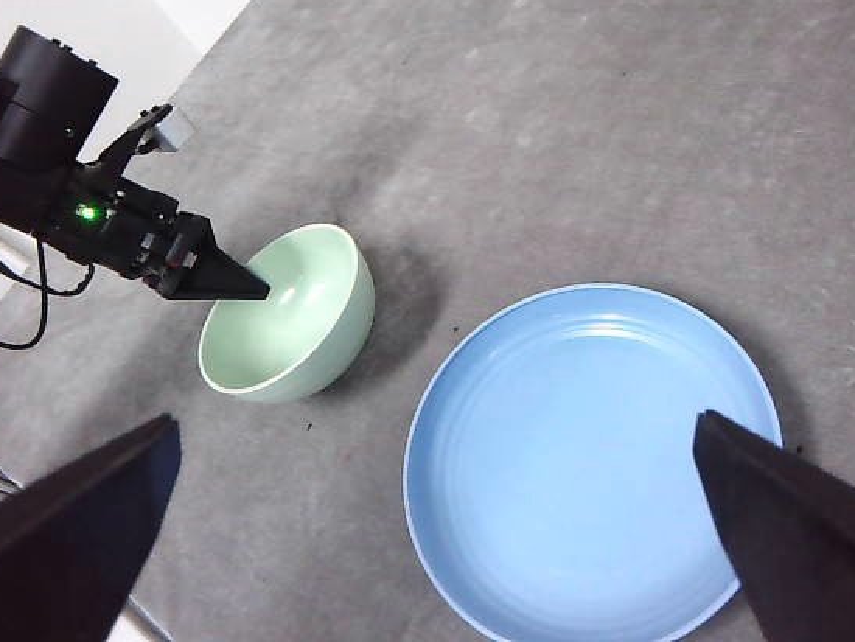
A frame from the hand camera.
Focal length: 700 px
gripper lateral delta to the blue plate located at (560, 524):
Right: 6.4 centimetres.
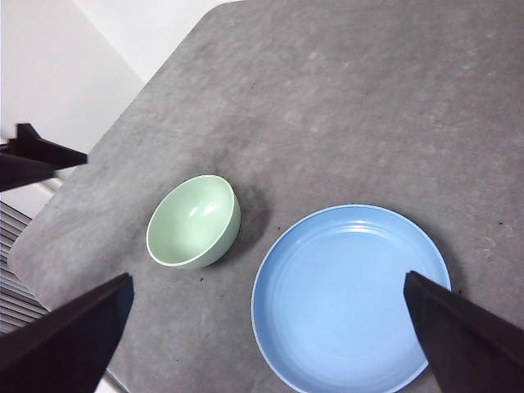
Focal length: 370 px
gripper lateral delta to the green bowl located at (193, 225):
Left: 11.1 centimetres.
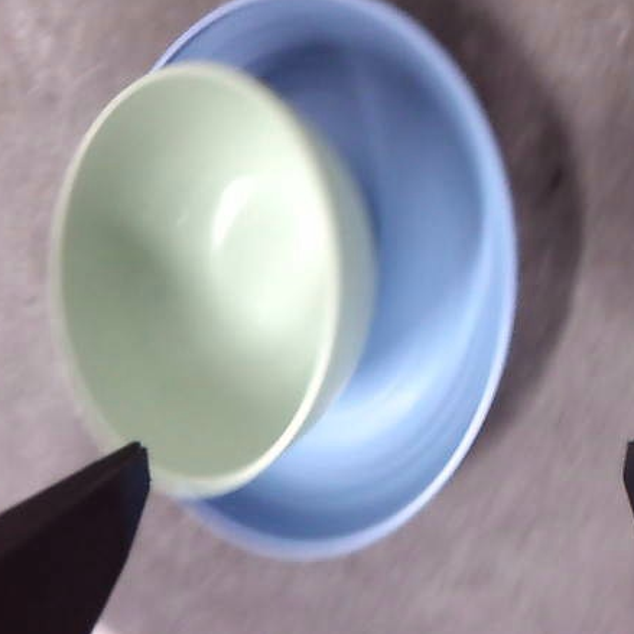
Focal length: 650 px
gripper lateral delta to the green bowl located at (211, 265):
Left: 7.5 centimetres.
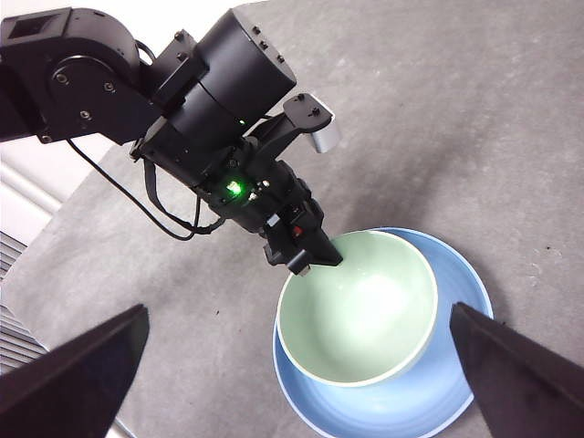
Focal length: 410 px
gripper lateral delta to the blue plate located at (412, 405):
Right: 9.1 centimetres.
